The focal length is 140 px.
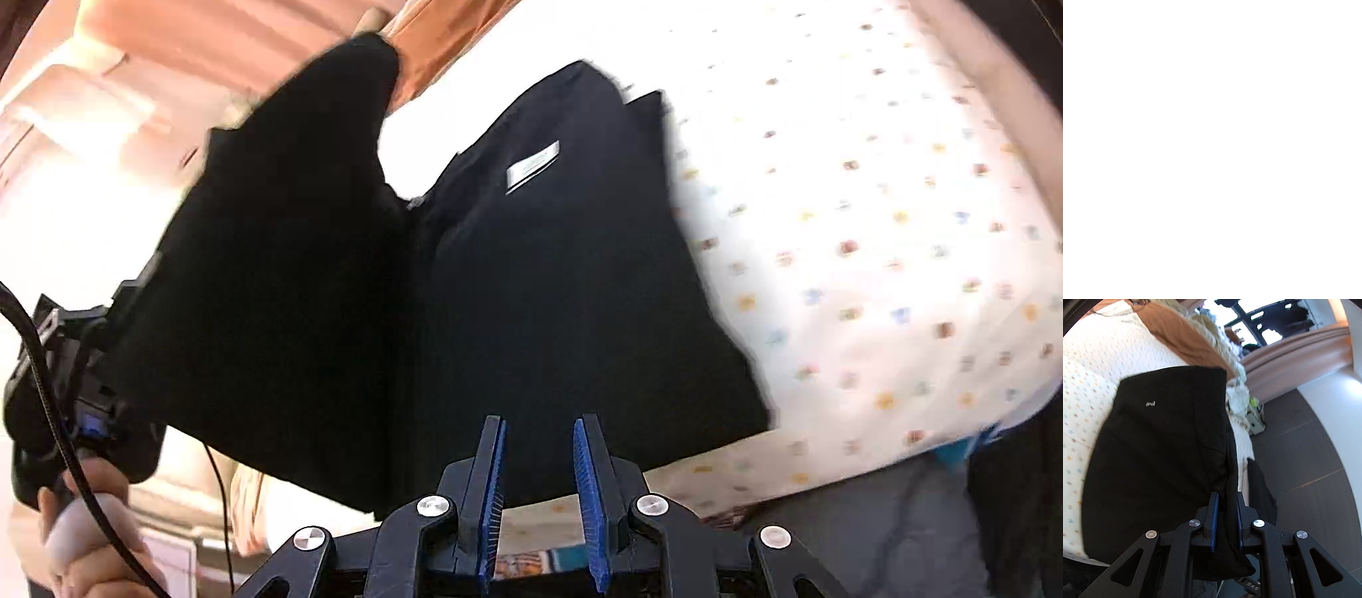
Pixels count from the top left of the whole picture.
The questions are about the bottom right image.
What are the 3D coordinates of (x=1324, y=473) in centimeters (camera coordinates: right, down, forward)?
(113.8, 24.2, 109.5)

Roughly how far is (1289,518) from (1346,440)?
107.9 cm

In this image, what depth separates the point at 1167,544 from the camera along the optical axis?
6.2 cm

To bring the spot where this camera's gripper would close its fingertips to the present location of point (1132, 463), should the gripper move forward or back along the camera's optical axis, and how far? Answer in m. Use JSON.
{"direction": "forward", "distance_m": 0.054}

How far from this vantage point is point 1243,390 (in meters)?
0.958

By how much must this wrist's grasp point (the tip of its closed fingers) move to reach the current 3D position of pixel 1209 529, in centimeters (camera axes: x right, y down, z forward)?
(-1.4, 0.2, -5.6)

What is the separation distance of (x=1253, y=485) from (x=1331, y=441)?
132.8 centimetres

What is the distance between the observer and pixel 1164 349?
553mm

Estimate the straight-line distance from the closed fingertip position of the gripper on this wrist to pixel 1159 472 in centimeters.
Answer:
9.0

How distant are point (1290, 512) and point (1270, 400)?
62.83 inches

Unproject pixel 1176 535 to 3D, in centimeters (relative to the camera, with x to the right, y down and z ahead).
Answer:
(-2.0, 4.7, 6.4)

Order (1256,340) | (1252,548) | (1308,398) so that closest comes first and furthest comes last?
(1252,548), (1308,398), (1256,340)

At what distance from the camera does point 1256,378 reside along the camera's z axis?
62.42 inches

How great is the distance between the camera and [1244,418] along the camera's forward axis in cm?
105.0

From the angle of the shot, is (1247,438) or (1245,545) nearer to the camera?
(1245,545)

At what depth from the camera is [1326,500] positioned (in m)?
0.966

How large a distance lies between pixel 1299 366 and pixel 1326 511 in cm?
176.1

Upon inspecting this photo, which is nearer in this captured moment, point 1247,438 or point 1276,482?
point 1247,438

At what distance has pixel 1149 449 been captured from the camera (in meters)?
0.177

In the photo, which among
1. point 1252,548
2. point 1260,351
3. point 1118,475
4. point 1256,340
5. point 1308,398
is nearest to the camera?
point 1252,548

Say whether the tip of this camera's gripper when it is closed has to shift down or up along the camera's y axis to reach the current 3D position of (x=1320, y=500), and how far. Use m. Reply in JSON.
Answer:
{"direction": "down", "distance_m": 0.444}

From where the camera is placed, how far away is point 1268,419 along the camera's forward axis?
1.839m

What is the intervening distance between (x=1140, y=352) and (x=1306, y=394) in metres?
2.019

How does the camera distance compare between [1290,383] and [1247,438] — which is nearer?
[1247,438]

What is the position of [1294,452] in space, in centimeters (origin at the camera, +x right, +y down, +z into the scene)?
(93.1, 3.4, 142.5)

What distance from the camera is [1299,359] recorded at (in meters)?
1.270

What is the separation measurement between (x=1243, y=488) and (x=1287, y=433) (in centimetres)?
134.2
